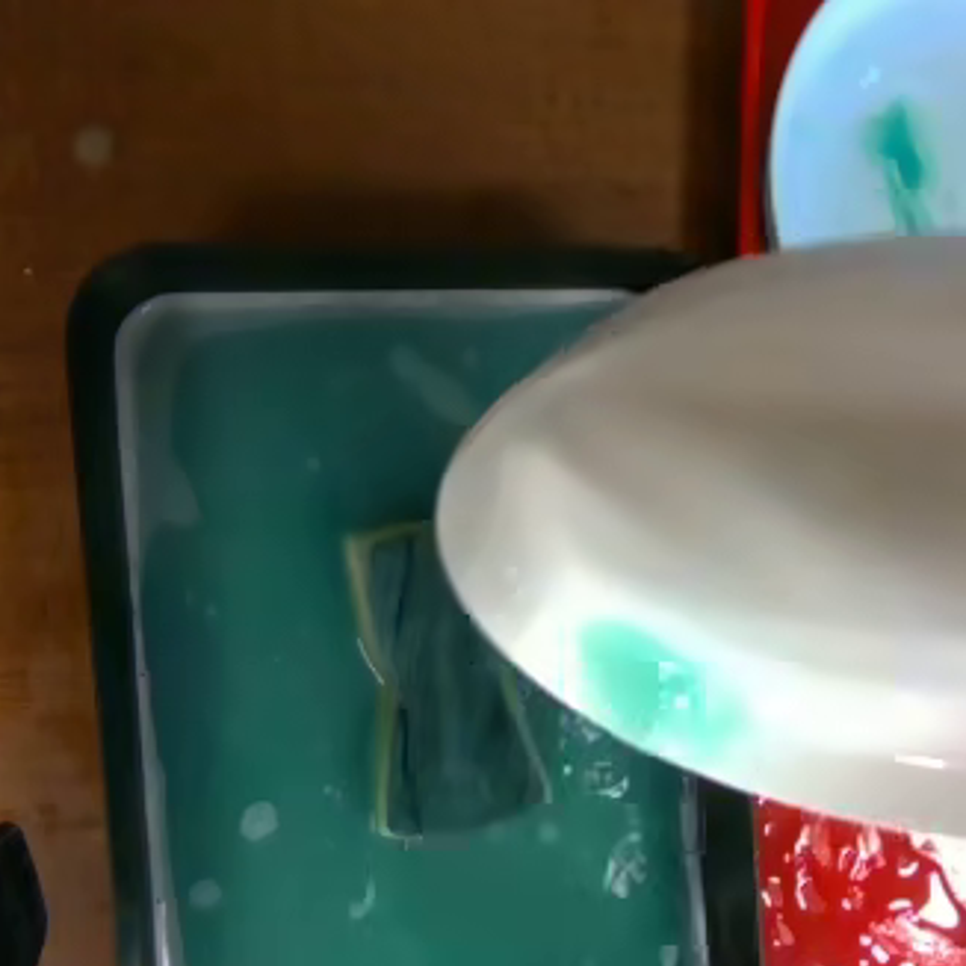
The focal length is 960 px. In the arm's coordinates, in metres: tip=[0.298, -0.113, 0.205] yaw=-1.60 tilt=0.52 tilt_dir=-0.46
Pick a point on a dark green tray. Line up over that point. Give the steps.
Dark green tray: at (119, 595)
Spot straight below the gripper: (359, 650)
Error right in the image ~ -0.070 m
Error up in the image ~ 0.018 m
Image right, in the arm's axes = (cos(yaw), sin(yaw)) = (cos(-1.60), sin(-1.60)) = (-0.029, -1.000)
Image up, in the arm's axes = (-sin(yaw), cos(yaw)) = (1.000, -0.029)
Move = error right * image right + error up * image up = -0.070 * (-0.029, -1.000) + 0.018 * (1.000, -0.029) = (0.020, 0.069) m
New position = tip + move = (0.298, -0.113) + (0.020, 0.069) = (0.318, -0.044) m
Distance to move = sqrt(0.020**2 + 0.069**2) = 0.072 m
Lined up to begin with (within 0.02 m)? 0.072 >= 0.02, so no
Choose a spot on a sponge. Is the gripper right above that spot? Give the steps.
Sponge: at (444, 695)
Spot straight below the gripper: (359, 650)
Error right in the image ~ 0.025 m
Error up in the image ~ -0.012 m
Image right, in the arm's axes = (cos(yaw), sin(yaw)) = (cos(-1.60), sin(-1.60)) = (-0.029, -1.000)
Image up, in the arm's axes = (-sin(yaw), cos(yaw)) = (1.000, -0.029)
Move = error right * image right + error up * image up = 0.025 * (-0.029, -1.000) + (-0.012) * (1.000, -0.029) = (-0.013, -0.025) m
New position = tip + move = (0.298, -0.113) + (-0.013, -0.025) = (0.285, -0.138) m
Distance to move = sqrt((-0.013)**2 + (-0.025)**2) = 0.028 m
Lined up (within 0.02 m)? 0.028 >= 0.02, so no
